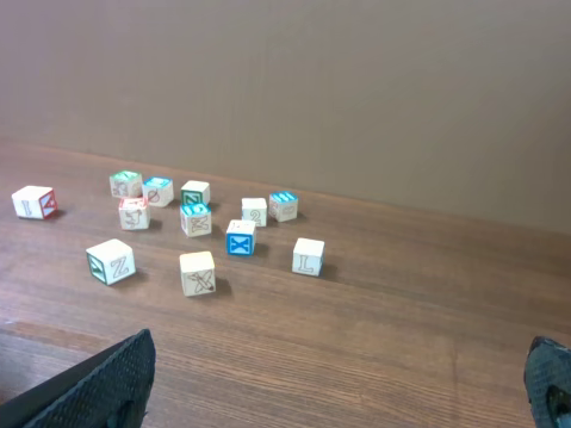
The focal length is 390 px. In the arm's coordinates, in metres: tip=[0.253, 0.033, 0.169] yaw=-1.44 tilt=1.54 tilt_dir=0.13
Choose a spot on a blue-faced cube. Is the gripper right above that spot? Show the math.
Blue-faced cube: at (240, 233)
Where the gripper would land: below the picture
Error right in the picture ≈ -0.099 m
Error up in the picture ≈ 0.316 m
Picture right, in the arm's axes = (cos(yaw), sin(yaw)) = (cos(-1.44), sin(-1.44)) = (0.130, -0.991)
Picture up, in the arm's axes = (-sin(yaw), cos(yaw)) = (0.991, 0.130)
Move = error right · picture right + error up · picture up = -0.099 · (0.130, -0.991) + 0.316 · (0.991, 0.130) = (0.300, 0.139) m
Target = tip + move = (0.253, 0.033) + (0.300, 0.139) = (0.553, 0.172) m
Length of the move = √(0.300² + 0.139²) = 0.331 m
Lined up (within 0.02 m)? 0.331 ≥ 0.02, so no
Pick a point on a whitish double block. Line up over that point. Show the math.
Whitish double block: at (110, 255)
Where the gripper would land: below the picture
Error right in the picture ≈ -0.207 m
Error up in the picture ≈ 0.243 m
Picture right, in the arm's axes = (cos(yaw), sin(yaw)) = (cos(-1.44), sin(-1.44)) = (0.130, -0.991)
Picture up, in the arm's axes = (-sin(yaw), cos(yaw)) = (0.991, 0.130)
Move = error right · picture right + error up · picture up = -0.207 · (0.130, -0.991) + 0.243 · (0.991, 0.130) = (0.214, 0.237) m
Target = tip + move = (0.253, 0.033) + (0.214, 0.237) = (0.467, 0.270) m
Length of the move = √(0.214² + 0.237²) = 0.319 m
Lined up to begin with (within 0.02 m)? 0.319 ≥ 0.02, so no
